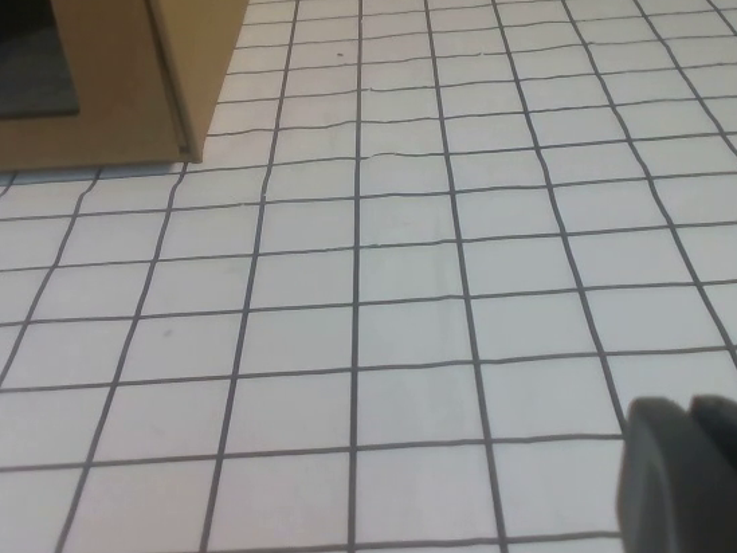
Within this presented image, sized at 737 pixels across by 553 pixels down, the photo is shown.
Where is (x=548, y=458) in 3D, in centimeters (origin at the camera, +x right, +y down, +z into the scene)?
(5.9, 6.0, 26.7)

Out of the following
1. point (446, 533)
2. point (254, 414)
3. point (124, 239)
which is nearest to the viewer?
point (446, 533)

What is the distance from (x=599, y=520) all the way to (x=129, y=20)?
294 millimetres

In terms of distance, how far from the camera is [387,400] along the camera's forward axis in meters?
0.29

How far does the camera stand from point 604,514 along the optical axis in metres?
0.25

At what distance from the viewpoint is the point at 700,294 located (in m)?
0.32

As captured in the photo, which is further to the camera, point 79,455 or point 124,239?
point 124,239

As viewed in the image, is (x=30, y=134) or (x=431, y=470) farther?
(x=30, y=134)

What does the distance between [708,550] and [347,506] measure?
198 millimetres

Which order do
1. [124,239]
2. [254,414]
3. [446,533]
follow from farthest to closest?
[124,239] > [254,414] > [446,533]

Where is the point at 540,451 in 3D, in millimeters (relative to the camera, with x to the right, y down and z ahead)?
(57, 59, 269)

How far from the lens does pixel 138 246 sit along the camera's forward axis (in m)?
0.38

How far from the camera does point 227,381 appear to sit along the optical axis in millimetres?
309

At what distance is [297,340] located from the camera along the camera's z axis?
32.3 cm

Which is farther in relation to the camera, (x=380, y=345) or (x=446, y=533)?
(x=380, y=345)

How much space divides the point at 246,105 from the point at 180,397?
22.7 cm

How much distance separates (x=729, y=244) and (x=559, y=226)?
0.07 metres

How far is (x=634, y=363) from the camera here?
11.66 inches

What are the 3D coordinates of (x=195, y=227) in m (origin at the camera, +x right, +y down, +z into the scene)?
(-0.083, -0.023, 0.389)

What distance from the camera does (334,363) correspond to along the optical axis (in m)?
0.31

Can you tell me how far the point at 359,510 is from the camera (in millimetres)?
259

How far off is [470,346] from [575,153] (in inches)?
5.73

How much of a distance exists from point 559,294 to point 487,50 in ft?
0.74
